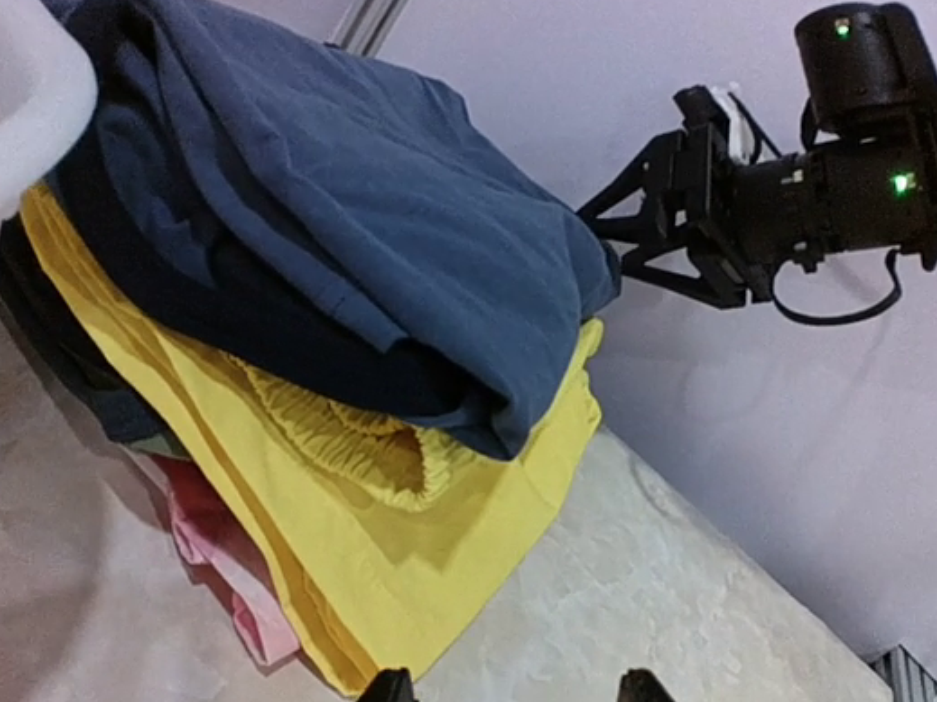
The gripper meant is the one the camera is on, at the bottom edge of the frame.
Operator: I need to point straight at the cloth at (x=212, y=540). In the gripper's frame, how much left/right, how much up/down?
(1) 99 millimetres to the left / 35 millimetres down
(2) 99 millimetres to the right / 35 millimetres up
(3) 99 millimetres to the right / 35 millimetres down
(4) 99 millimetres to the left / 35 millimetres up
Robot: 1
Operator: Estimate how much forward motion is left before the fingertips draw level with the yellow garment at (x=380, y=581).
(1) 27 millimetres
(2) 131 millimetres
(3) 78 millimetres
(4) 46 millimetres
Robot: 3
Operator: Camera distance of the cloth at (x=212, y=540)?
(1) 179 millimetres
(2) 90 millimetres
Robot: 1
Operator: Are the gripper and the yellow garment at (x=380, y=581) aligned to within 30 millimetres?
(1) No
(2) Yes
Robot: 1
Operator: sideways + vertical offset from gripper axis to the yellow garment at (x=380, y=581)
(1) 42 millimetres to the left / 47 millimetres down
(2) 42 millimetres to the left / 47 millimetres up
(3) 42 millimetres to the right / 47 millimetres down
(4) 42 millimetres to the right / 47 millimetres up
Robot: 1
